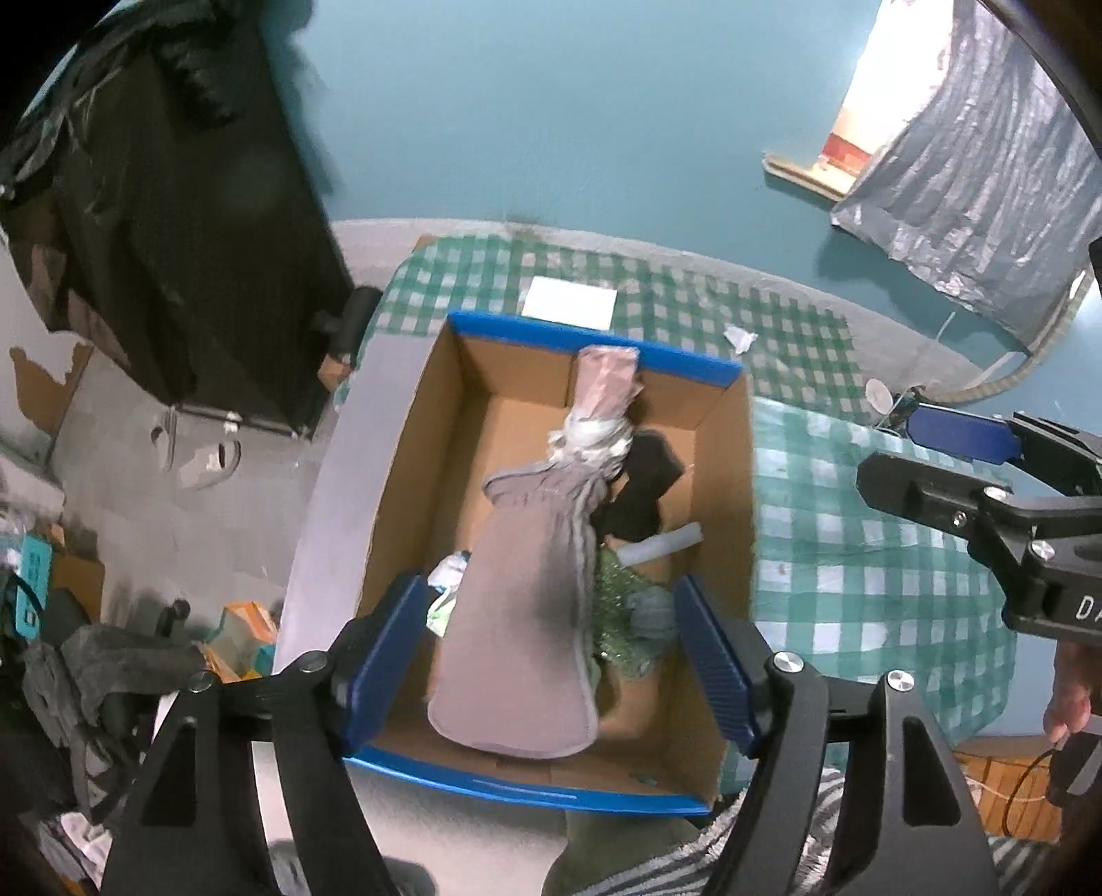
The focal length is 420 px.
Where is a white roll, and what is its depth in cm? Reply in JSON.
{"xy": [662, 542], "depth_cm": 31.8}
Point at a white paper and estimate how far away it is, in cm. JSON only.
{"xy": [569, 304], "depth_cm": 87.0}
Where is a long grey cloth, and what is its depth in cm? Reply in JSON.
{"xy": [524, 607], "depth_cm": 25.2}
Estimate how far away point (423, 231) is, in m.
0.925
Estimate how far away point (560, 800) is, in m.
0.180
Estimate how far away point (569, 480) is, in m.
0.294
